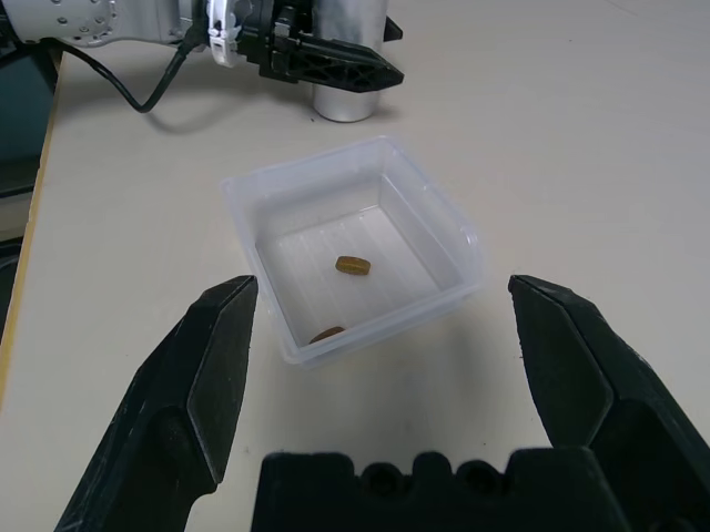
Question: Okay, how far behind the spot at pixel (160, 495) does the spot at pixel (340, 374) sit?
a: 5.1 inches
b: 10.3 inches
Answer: a

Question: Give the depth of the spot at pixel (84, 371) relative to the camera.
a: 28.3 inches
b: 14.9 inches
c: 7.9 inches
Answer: c

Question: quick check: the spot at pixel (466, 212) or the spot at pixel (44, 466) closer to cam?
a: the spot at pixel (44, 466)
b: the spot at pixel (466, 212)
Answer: a

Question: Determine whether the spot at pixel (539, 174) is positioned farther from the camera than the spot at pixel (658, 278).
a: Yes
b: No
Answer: a

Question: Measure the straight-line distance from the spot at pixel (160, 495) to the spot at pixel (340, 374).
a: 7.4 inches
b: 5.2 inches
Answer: b

